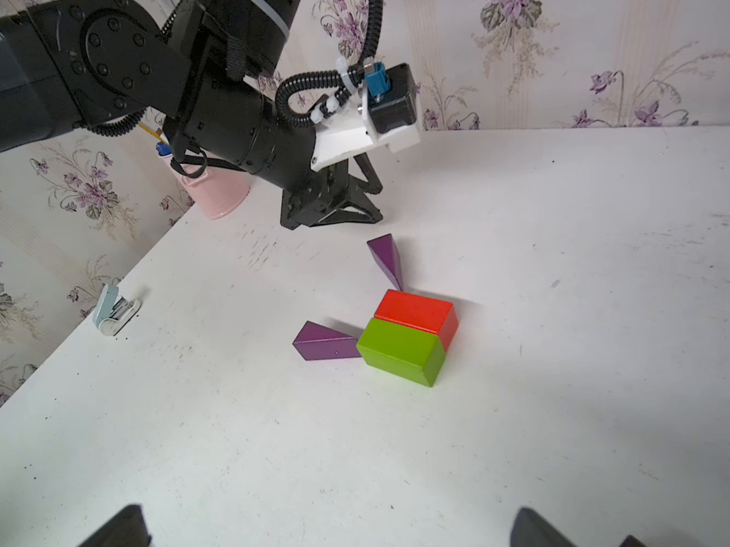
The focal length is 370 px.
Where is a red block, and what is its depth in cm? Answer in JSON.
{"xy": [422, 313], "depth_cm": 29.2}
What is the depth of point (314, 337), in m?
0.328
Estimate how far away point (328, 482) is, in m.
0.280
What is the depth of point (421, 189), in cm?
42.9
